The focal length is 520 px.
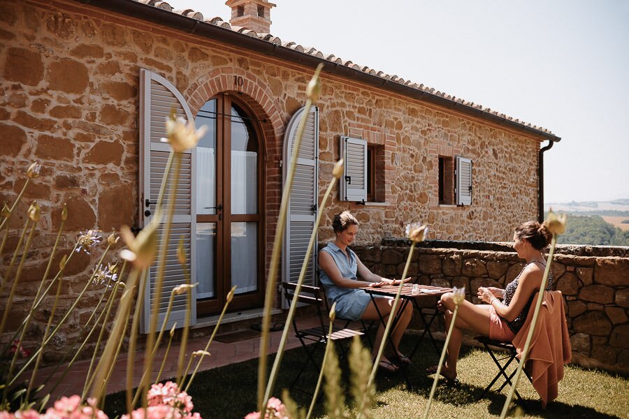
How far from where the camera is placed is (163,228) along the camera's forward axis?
205 inches

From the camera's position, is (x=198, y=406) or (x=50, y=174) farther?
(x=50, y=174)

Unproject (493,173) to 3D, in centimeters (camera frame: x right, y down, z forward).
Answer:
(378, -76, 1099)

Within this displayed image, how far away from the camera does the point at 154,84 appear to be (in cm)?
506

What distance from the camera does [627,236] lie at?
37.1ft

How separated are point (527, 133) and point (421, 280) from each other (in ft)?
24.4

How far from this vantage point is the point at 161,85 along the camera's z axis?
16.8 feet

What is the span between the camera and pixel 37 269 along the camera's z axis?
14.4 ft

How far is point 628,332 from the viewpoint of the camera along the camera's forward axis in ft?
14.6

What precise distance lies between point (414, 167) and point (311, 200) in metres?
2.70

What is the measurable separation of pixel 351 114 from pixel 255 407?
4.87m

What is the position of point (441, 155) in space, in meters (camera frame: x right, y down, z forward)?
(2.29, -0.98, 9.40)

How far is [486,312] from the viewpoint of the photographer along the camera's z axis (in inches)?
156

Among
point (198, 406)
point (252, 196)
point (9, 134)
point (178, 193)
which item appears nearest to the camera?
point (198, 406)

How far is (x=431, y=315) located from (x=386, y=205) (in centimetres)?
253

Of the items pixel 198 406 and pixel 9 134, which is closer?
pixel 198 406

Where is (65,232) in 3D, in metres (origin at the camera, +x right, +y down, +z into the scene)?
(-2.16, 0.20, 4.53)

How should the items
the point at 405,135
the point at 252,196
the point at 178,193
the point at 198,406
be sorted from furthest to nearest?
the point at 405,135
the point at 252,196
the point at 178,193
the point at 198,406

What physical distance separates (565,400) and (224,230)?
375cm

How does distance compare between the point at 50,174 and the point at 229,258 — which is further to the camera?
the point at 229,258

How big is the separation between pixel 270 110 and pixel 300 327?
2.59m

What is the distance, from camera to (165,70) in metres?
5.27

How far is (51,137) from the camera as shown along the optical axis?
14.7 ft
